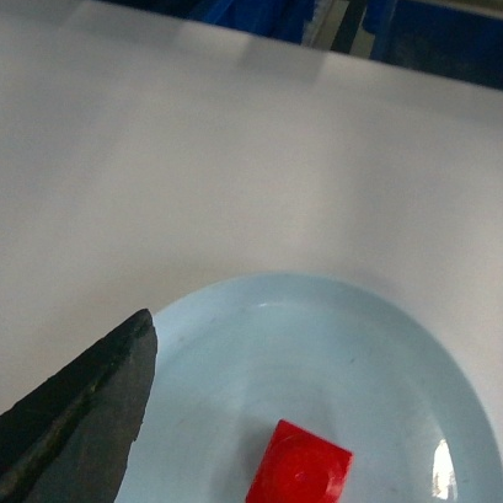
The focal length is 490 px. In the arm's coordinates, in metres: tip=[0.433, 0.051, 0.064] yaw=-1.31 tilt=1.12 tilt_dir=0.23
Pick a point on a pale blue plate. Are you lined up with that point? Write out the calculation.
Pale blue plate: pixel (260, 349)
Where the gripper would land if lowered vertically: (315, 444)
Gap right in the picture ≈ -0.027 m
Gap up in the picture ≈ 0.040 m
Picture right, in the arm's axes = (cos(yaw), sin(yaw)) = (cos(-1.31), sin(-1.31)) = (0.258, -0.966)
Picture up, in the arm's axes = (-sin(yaw), cos(yaw)) = (0.966, 0.258)
Move = gap right * picture right + gap up * picture up = -0.027 * (0.258, -0.966) + 0.040 * (0.966, 0.258) = (0.032, 0.036) m
Goal = tip + move = (0.433, 0.051) + (0.032, 0.036) = (0.465, 0.087) m
Distance to move = sqrt(0.032^2 + 0.036^2) = 0.048 m
Lined up (within 0.02 m)? 0.048 >= 0.02, so no
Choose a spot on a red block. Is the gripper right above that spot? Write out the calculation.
Red block: pixel (303, 469)
Where the gripper would land if lowered vertically: (315, 444)
Gap right in the picture ≈ -0.008 m
Gap up in the picture ≈ -0.017 m
Picture right, in the arm's axes = (cos(yaw), sin(yaw)) = (cos(-1.31), sin(-1.31)) = (0.258, -0.966)
Picture up, in the arm's axes = (-sin(yaw), cos(yaw)) = (0.966, 0.258)
Move = gap right * picture right + gap up * picture up = -0.008 * (0.258, -0.966) + (-0.017) * (0.966, 0.258) = (-0.018, 0.003) m
Goal = tip + move = (0.433, 0.051) + (-0.018, 0.003) = (0.415, 0.054) m
Distance to move = sqrt((-0.018)^2 + 0.003^2) = 0.018 m
Lined up (within 0.02 m)? 0.018 < 0.02, so yes
